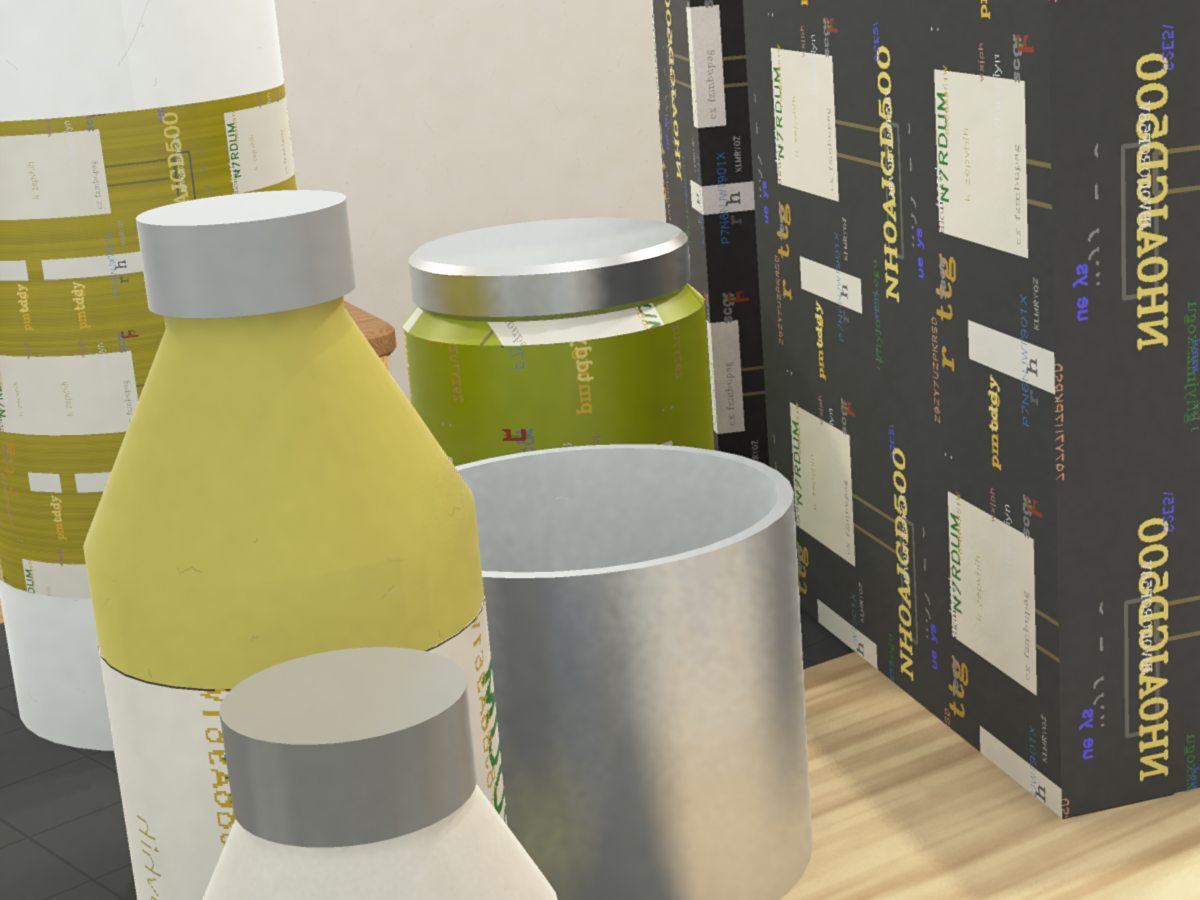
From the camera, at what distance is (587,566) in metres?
0.445

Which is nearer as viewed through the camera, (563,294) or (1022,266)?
(1022,266)

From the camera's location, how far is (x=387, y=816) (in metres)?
0.231

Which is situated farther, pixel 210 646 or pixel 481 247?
pixel 481 247

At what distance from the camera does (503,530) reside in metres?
0.438

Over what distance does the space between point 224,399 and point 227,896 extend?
72mm

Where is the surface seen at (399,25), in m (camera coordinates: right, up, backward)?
(-0.305, 0.646, -3.027)

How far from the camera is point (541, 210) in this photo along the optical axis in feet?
10.461

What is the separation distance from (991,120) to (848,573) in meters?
0.148

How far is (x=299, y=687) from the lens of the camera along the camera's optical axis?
0.244m

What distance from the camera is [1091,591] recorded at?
0.404 meters

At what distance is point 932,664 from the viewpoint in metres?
0.467

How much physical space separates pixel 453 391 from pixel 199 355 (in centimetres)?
25.6

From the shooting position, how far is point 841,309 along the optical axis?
0.487 metres

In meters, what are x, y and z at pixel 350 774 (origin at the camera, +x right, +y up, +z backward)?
(-0.029, -0.037, -0.228)

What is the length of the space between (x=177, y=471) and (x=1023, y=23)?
19.4 cm

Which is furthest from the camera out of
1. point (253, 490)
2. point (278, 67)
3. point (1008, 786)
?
point (278, 67)
